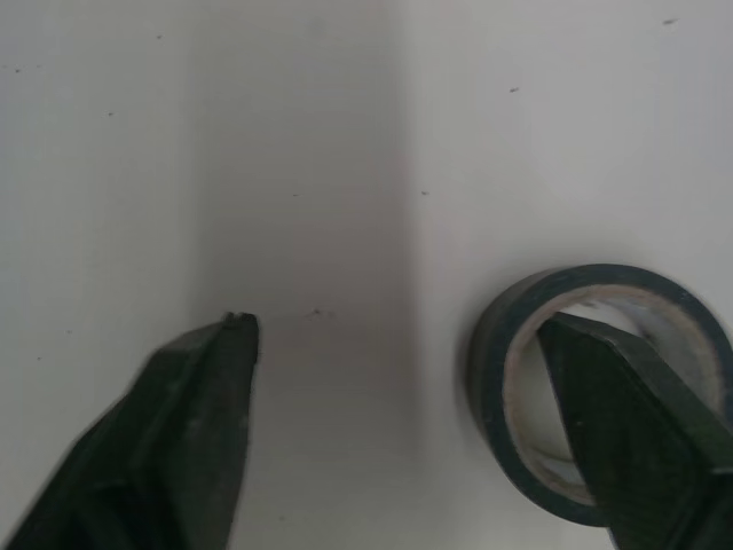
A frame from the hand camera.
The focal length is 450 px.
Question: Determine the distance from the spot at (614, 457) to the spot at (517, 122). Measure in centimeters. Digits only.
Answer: 7.7

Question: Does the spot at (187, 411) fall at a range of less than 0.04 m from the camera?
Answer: No.

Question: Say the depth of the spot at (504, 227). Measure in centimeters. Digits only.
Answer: 11.0

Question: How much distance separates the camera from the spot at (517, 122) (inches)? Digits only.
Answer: 4.4

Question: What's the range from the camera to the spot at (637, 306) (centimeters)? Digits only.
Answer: 9.8

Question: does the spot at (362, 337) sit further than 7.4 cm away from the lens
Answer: Yes.

